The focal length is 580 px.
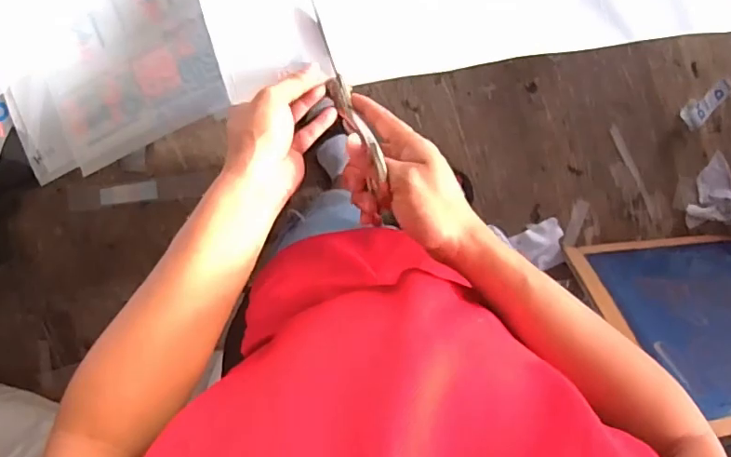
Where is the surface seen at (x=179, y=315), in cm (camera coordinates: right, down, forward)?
(-12.9, 6.0, 38.3)

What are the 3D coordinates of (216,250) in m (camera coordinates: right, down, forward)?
(-0.109, 0.016, 0.410)

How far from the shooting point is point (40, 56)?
58.8 centimetres

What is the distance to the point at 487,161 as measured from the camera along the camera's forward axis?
4.454ft

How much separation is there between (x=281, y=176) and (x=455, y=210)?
0.461 feet

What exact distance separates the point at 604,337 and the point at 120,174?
1.301 metres

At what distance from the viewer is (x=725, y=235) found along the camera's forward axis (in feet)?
4.315

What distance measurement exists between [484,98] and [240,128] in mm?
981

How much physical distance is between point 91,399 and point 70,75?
16.72 inches

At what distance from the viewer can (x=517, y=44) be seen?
1.758 feet

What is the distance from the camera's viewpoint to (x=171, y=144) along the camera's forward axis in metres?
1.425

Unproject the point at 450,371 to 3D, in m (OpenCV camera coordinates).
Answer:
(0.048, 0.078, 0.311)

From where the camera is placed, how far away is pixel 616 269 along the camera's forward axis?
128.9 centimetres

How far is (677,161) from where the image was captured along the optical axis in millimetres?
1332

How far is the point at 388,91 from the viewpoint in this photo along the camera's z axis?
4.370 ft

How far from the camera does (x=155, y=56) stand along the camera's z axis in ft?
1.937
